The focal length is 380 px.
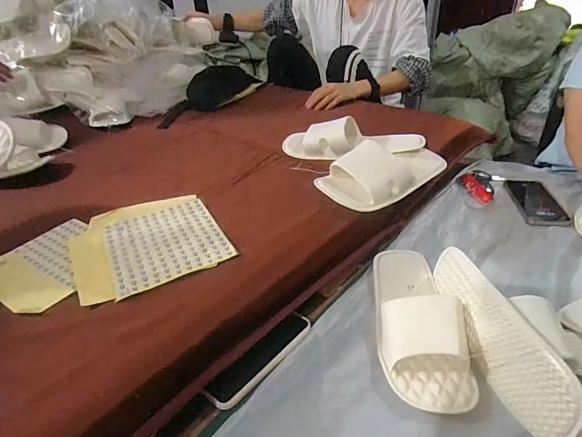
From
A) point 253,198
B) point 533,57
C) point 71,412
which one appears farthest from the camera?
point 533,57

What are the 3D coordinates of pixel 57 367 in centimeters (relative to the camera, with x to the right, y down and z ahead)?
(-23.6, 15.1, 38.9)

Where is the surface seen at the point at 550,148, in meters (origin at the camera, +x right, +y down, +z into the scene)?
(0.727, -0.195, 1.063)

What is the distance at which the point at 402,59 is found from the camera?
3.711 feet

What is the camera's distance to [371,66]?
1264mm

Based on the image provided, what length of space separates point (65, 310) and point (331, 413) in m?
0.333

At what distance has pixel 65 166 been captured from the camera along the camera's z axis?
2.567 feet

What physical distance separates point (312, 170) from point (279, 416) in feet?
1.371

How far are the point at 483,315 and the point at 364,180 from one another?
257 mm

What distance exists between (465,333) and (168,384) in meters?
0.363

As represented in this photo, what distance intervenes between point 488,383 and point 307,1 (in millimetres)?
1289

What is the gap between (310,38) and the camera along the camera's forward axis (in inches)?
54.88

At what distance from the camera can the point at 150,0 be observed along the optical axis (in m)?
2.139

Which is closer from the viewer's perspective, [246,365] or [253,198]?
[246,365]

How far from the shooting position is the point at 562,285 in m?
0.577

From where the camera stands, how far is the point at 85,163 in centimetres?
80.0

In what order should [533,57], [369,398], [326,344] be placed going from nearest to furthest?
[369,398]
[326,344]
[533,57]

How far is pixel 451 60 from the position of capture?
2.442 m

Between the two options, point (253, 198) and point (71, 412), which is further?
point (253, 198)

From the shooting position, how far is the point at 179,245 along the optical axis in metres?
0.543

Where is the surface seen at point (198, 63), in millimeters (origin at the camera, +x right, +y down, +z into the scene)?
(-307, -516, 1295)

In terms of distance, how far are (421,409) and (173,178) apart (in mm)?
566
